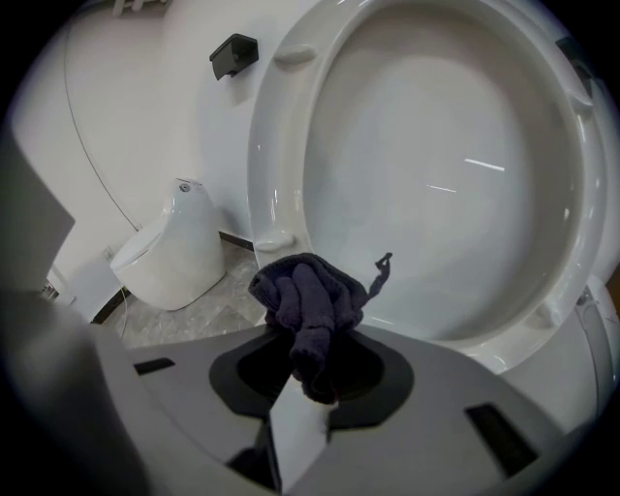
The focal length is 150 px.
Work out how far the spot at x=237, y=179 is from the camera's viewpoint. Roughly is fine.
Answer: The picture puts the spot at x=237, y=179 at a depth of 696 millimetres.
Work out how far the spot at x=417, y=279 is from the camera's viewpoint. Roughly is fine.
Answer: The picture puts the spot at x=417, y=279 at a depth of 140 millimetres.
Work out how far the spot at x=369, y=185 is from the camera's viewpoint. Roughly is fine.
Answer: The picture puts the spot at x=369, y=185 at a depth of 129 millimetres.
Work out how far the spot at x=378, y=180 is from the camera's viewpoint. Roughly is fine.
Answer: The picture puts the spot at x=378, y=180 at a depth of 123 millimetres.
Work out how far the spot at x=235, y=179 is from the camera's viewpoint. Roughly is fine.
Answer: The picture puts the spot at x=235, y=179 at a depth of 705 millimetres.
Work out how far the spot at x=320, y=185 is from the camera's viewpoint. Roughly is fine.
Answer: The picture puts the spot at x=320, y=185 at a depth of 146 millimetres.
